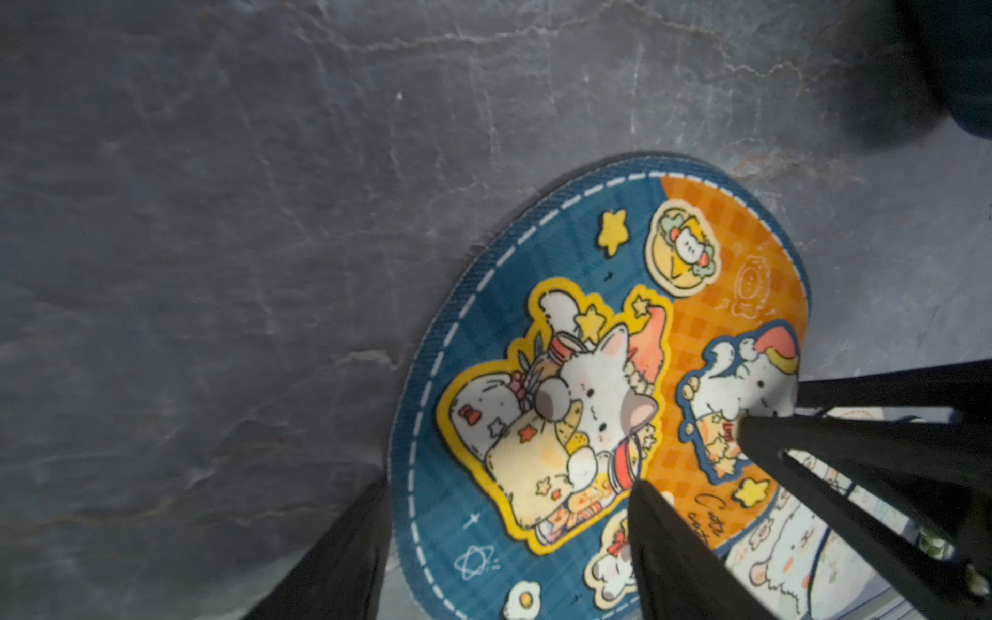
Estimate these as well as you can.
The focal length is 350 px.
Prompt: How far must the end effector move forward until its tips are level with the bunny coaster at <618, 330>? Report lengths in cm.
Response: 3.4 cm

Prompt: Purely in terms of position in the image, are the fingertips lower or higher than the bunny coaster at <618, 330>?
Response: lower

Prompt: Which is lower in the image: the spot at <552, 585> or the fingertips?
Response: the spot at <552, 585>

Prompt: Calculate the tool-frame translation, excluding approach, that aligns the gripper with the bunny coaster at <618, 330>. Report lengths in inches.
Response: right 1.5 in / up 1.2 in

